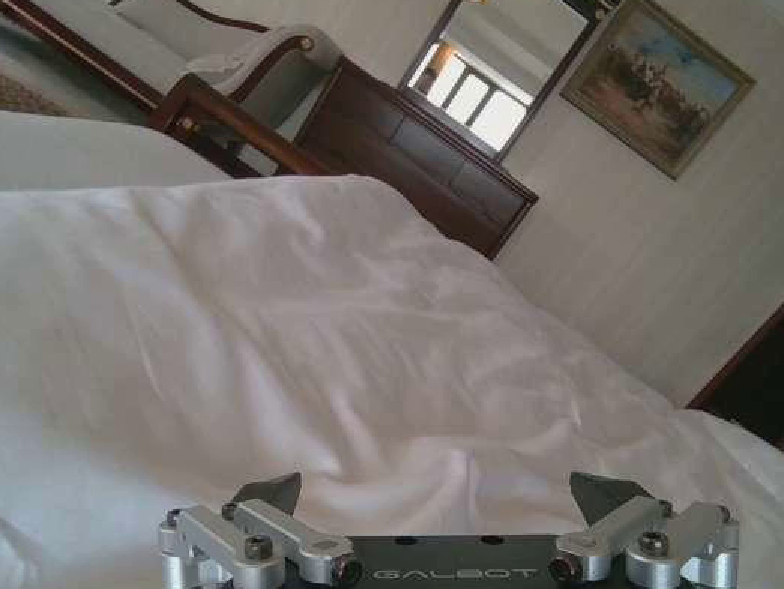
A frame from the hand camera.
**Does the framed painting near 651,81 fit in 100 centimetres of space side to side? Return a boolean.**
True

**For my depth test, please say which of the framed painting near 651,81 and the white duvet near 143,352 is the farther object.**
The framed painting

